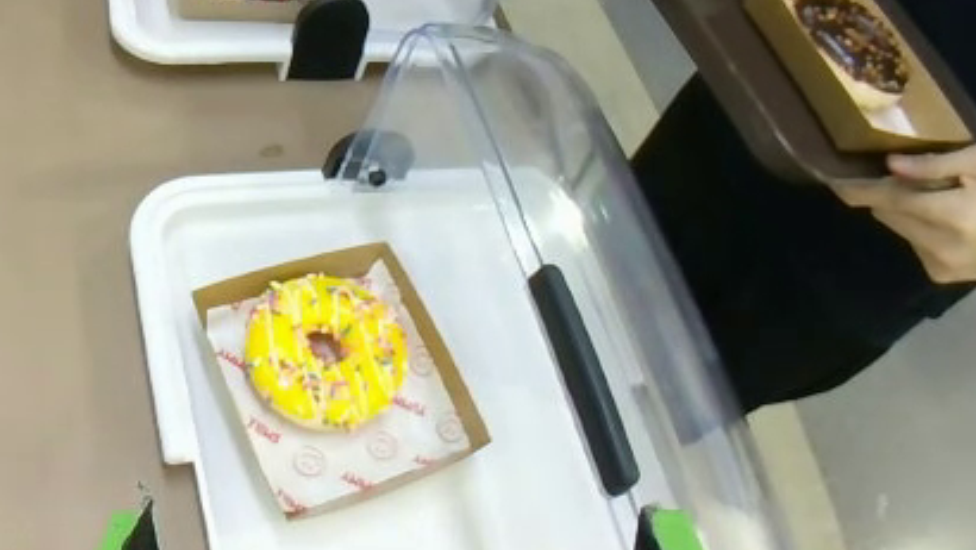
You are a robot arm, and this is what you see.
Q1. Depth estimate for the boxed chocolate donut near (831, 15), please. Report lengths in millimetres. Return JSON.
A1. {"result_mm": 427}

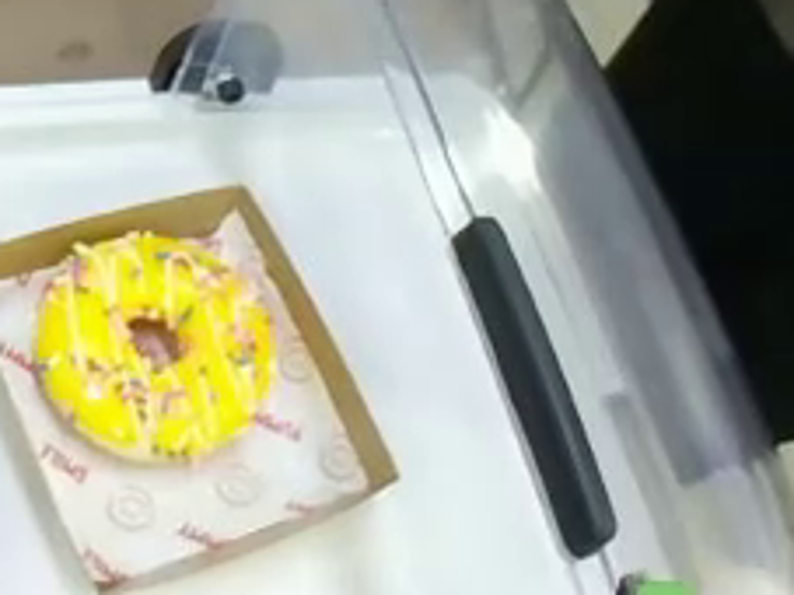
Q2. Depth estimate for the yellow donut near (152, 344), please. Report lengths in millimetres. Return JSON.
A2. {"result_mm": 494}

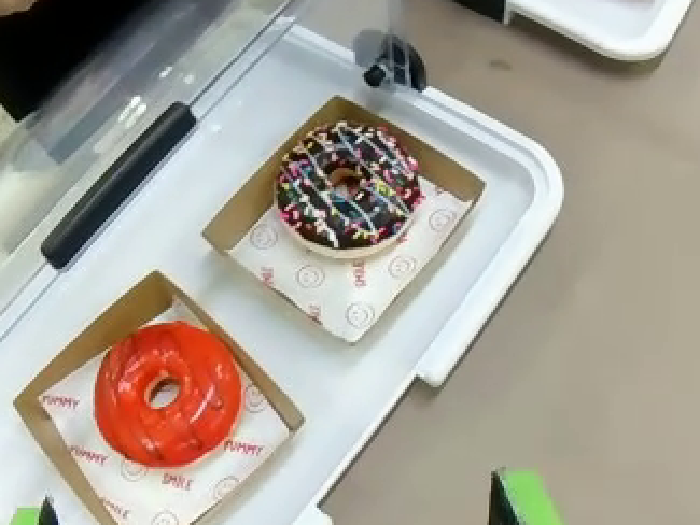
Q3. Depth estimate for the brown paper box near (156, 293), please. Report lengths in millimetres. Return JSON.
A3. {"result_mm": 500}

